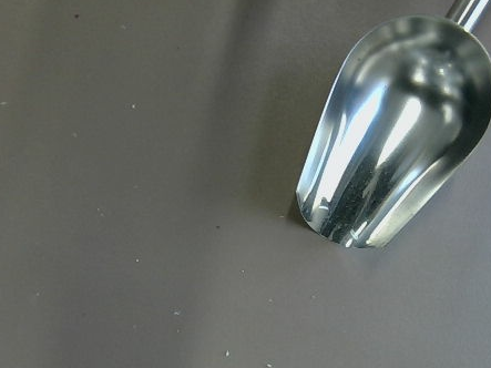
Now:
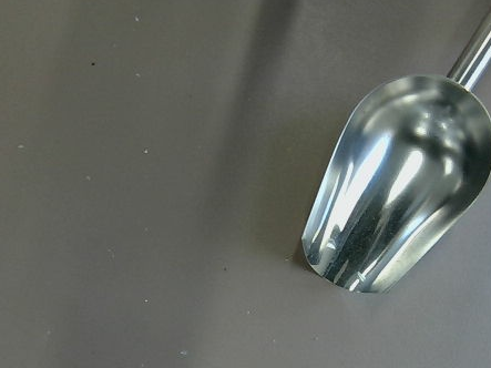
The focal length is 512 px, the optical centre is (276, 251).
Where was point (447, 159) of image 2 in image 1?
[446, 106]
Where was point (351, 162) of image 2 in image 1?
[345, 113]
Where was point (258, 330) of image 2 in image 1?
[254, 290]
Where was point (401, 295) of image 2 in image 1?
[400, 251]
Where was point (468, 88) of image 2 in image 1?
[467, 28]
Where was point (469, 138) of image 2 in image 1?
[469, 83]
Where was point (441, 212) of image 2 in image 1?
[441, 162]
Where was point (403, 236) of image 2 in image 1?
[401, 188]
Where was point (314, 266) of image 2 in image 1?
[309, 222]
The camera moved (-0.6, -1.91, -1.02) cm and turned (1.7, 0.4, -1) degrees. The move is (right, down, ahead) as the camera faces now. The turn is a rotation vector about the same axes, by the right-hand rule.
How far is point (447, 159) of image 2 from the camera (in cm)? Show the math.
Same point in image 1: (446, 106)
Lens distortion: small
Corrected for the turn = (446, 106) rotated by (-1.7, -0.4, 1) degrees = (443, 126)
Parallax in y = 126 - 159 = -33 px
Pixels from centre = 126 - 251 = -125 px
Depth = (focal length · move down - pixels from centre · move ahead) / parallax = (512 · (-1.91) - (-125) · (-1.02)) / (-33) = (-977.92 - 127.5) / (-33) = -1105.42 / (-33) = 33.5 cm
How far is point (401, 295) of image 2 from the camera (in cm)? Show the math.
Same point in image 1: (400, 251)
Lens distortion: small
Corrected for the turn = (400, 251) rotated by (-1.7, -0.4, 1) degrees = (396, 268)
Parallax in y = 268 - 295 = -27 px
Pixels from centre = 268 - 251 = 17 px
Depth = (focal length · move down - pixels from centre · move ahead) / parallax = (512 · (-1.91) - 17 · (-1.02)) / (-27) = (-977.92 - (-17.34)) / (-27) = -960.58 / (-27) = 35.6 cm
